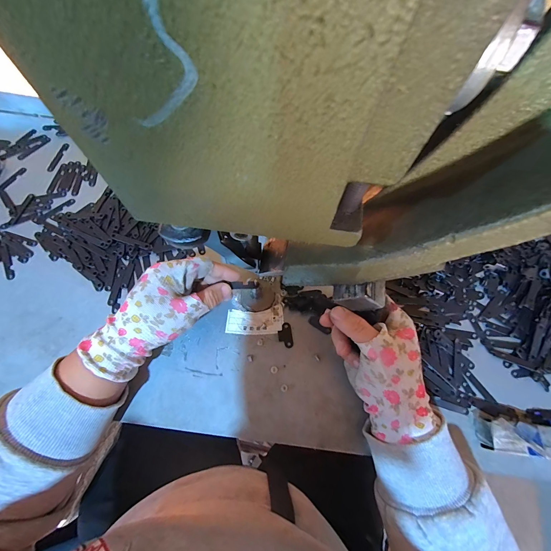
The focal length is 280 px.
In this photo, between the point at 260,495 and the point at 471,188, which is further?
the point at 260,495

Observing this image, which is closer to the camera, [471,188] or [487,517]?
[471,188]

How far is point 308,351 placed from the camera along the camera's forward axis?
1.073 ft

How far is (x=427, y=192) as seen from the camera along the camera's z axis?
4.39 inches

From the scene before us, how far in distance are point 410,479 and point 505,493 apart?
1.29 m

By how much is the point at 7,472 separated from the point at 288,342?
0.26m

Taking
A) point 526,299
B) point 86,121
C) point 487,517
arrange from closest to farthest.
point 86,121 < point 487,517 < point 526,299

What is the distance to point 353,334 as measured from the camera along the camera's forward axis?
0.25 m

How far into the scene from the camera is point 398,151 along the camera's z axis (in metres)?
0.07

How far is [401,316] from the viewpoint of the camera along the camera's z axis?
26.7 cm

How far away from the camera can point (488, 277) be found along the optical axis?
35.9 centimetres

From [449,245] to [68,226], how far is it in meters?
0.43

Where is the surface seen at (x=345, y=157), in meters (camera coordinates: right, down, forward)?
(0.018, -0.031, 0.073)

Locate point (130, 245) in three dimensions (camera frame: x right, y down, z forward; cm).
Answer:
(-18.6, -3.8, 35.9)

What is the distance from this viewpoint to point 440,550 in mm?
212

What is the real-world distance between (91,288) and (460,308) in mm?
452

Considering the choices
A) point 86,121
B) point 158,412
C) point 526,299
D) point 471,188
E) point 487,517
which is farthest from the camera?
point 526,299

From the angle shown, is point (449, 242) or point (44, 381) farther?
point (44, 381)

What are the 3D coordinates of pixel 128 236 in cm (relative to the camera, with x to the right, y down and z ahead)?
(-18.9, -5.1, 36.3)

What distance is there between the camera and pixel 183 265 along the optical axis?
27.5 cm

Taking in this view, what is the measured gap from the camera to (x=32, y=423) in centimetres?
23.1

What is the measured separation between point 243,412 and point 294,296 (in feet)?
0.47

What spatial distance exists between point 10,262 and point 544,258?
2.226 feet
